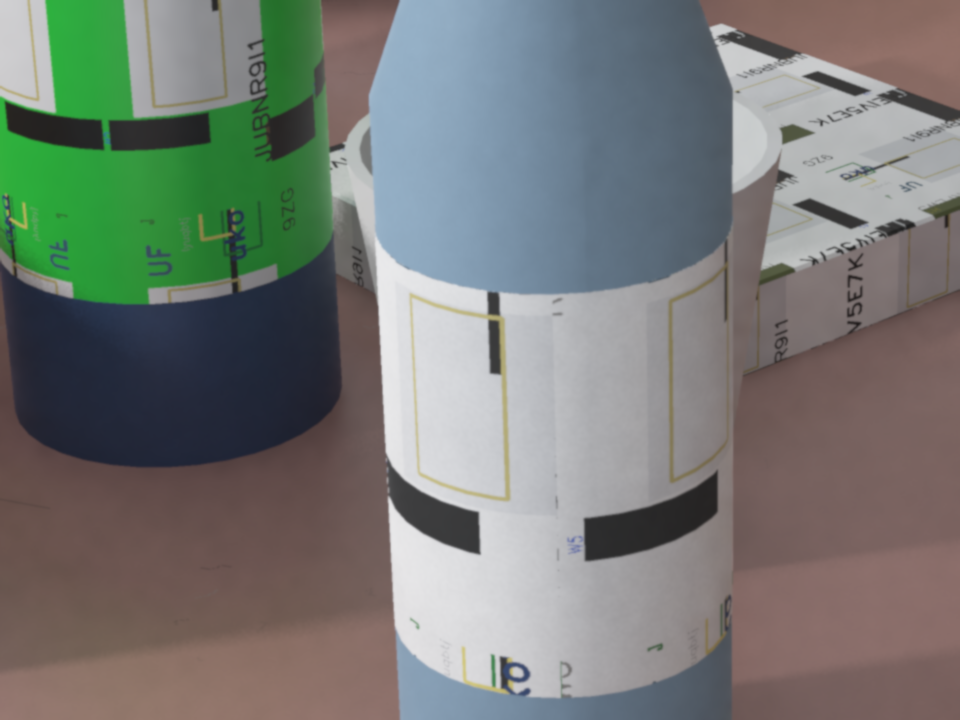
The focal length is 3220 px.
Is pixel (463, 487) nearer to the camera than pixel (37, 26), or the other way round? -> pixel (463, 487)
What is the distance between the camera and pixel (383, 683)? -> 62.9cm
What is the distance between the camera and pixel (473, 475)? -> 53.2cm
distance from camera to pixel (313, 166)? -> 71.0cm
